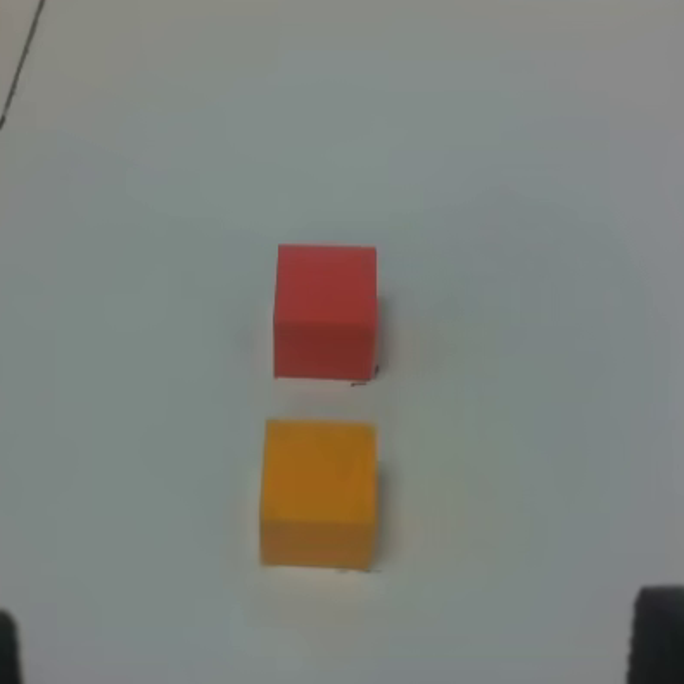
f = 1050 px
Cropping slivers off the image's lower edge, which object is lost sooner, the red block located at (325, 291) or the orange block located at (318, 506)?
the orange block

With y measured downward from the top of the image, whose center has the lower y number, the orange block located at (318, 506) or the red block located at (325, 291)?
the red block

